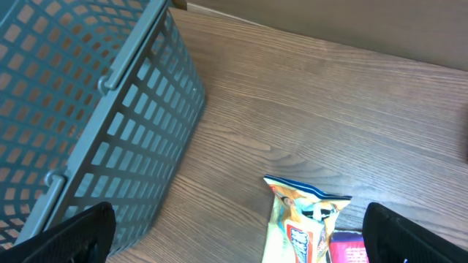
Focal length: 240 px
Prompt: Sideways, where's the basket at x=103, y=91 compared to the fingertips? Answer in a sentence.
Response: My estimate is 4.9 in left.

Prompt: wrist view, how much up or down to line the jaws with the basket? Tell me briefly.
Response: Estimate: 0.3 in up.

Prompt: Along the tool's pointing axis, how far past the tip is the basket? Tell me briefly.
Response: Still 5.8 in.

